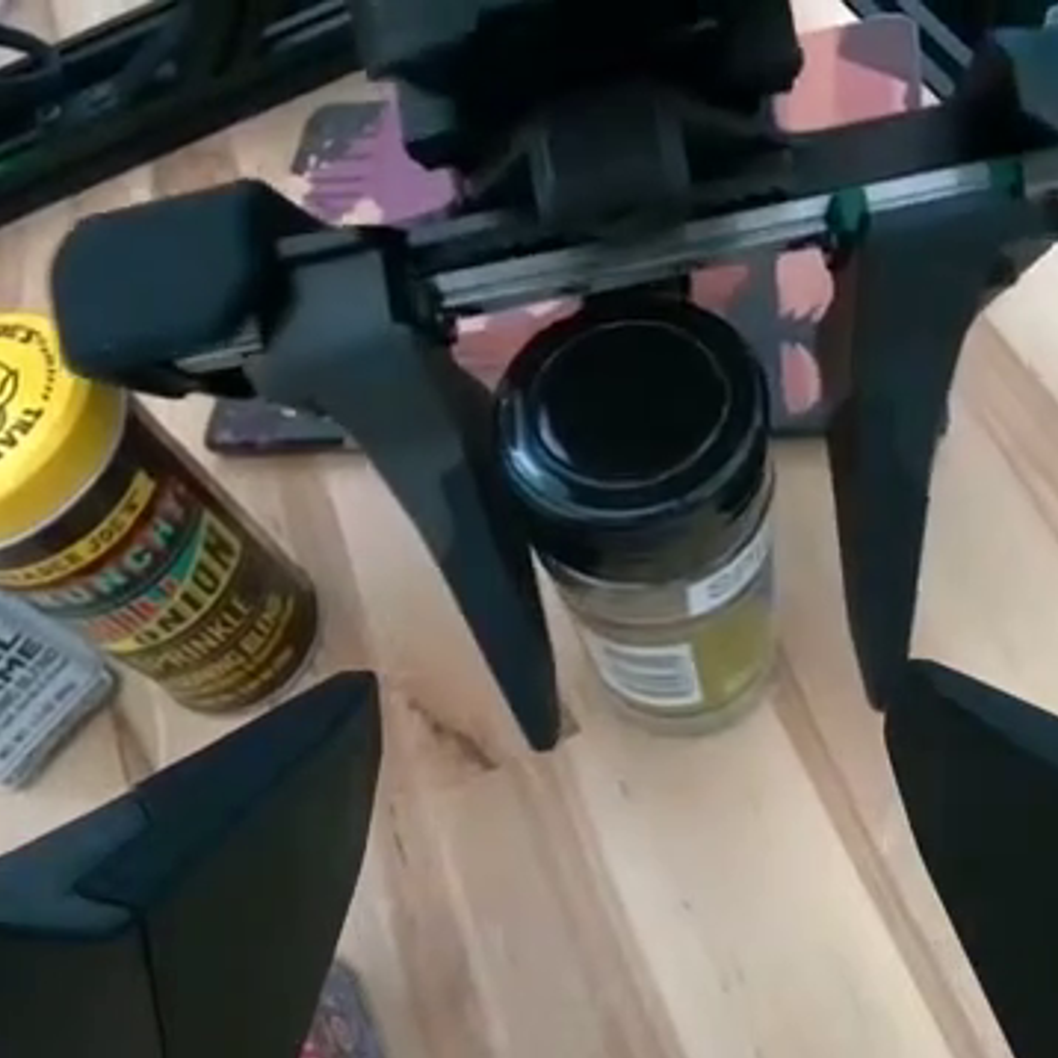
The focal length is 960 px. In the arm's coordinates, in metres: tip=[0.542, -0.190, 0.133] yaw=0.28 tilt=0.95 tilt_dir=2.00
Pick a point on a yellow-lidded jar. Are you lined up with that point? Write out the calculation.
Yellow-lidded jar: pixel (28, 474)
Where the gripper would land if lowered straight down: (729, 926)
Offset right in the image ≈ -0.111 m
Offset up in the image ≈ 0.060 m
Image right, in the arm's axes = (cos(yaw), sin(yaw)) = (cos(0.28), sin(0.28)) = (0.961, 0.276)
Image up, in the arm's axes = (-sin(yaw), cos(yaw)) = (-0.276, 0.961)
Move = offset right × image right + offset up × image up = -0.111 × (0.961, 0.276) + 0.060 × (-0.276, 0.961) = (-0.123, 0.027) m
New position = tip + move = (0.542, -0.190) + (-0.123, 0.027) = (0.419, -0.163) m
Distance to move = √((-0.123)² + 0.027²) = 0.126 m
Lined up (within 0.02 m)? 0.126 ≥ 0.02, so no
